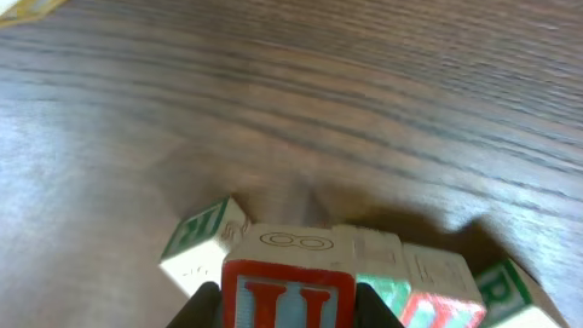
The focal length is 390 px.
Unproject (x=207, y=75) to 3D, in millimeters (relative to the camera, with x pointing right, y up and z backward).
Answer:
(-32, 33, -147)

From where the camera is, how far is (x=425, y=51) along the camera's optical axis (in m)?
0.14

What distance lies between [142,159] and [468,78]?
0.13 meters

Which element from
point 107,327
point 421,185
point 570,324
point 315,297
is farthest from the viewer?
point 107,327

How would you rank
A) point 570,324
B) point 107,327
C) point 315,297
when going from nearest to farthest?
point 315,297, point 570,324, point 107,327

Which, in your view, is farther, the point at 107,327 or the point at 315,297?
the point at 107,327

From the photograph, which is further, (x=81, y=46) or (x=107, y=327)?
(x=107, y=327)

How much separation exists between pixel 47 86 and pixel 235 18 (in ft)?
0.27

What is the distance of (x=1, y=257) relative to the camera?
0.657ft

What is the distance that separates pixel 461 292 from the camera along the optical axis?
0.500 feet

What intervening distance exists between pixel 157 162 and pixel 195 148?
0.062 feet

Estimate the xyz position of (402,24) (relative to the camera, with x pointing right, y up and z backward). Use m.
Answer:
(0.038, 0.048, -0.134)

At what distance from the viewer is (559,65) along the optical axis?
0.449 ft

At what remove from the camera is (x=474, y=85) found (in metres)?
0.14

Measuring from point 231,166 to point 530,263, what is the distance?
140 millimetres

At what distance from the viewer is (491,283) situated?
17.2 cm

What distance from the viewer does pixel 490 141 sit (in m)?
0.15

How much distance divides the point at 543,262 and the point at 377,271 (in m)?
0.08

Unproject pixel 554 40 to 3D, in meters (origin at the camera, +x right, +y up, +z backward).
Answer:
(0.089, 0.042, -0.133)

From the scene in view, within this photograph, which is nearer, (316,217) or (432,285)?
(432,285)

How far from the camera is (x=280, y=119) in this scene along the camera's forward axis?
0.503 feet

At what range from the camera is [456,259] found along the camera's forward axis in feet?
0.56

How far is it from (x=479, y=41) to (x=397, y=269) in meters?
0.09
